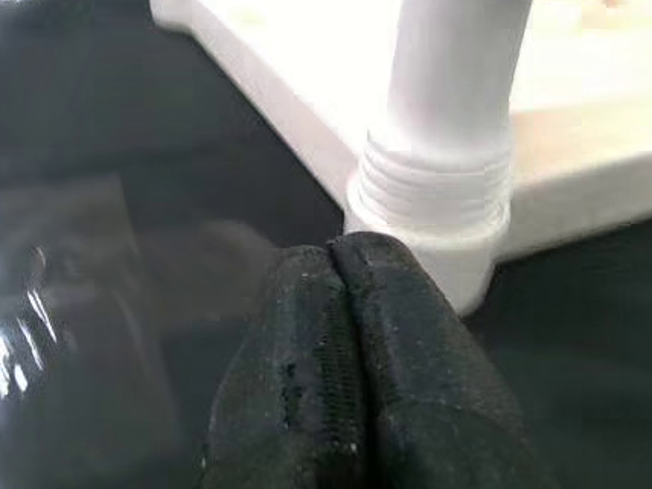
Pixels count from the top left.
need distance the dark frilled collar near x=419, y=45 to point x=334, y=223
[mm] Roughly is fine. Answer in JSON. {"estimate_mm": null}
In this photo, does point x=98, y=151 lie less than 500 mm from the point the shot was taken from? Answer in JSON. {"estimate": true}
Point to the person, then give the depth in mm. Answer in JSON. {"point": null, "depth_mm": null}
Depth to the threaded collar, please. [mm] Roughly is fine. Answer in JSON. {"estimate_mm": 172}
